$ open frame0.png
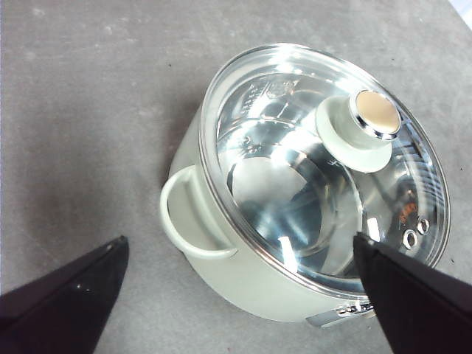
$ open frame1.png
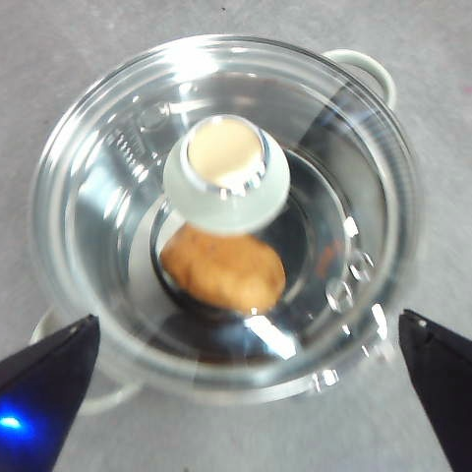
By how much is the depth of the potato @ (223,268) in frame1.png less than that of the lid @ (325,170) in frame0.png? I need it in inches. 4.1
